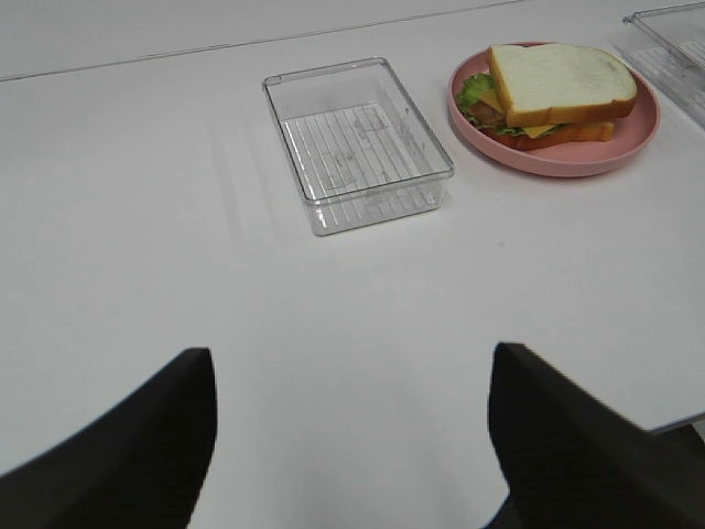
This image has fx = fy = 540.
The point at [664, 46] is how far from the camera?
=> 23.8in.
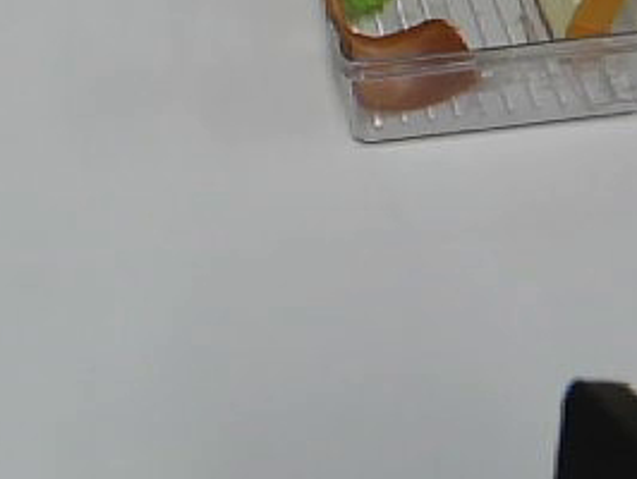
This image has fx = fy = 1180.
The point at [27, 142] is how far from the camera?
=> 18.7in.
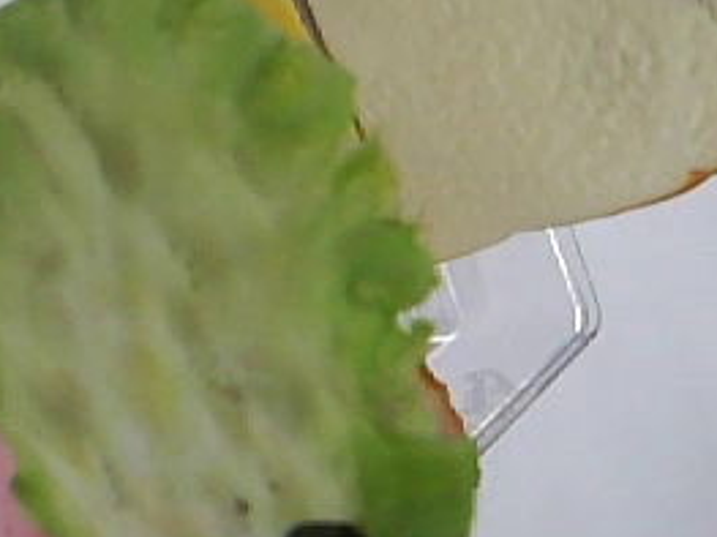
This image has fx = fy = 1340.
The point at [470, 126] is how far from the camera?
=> 15.8in.
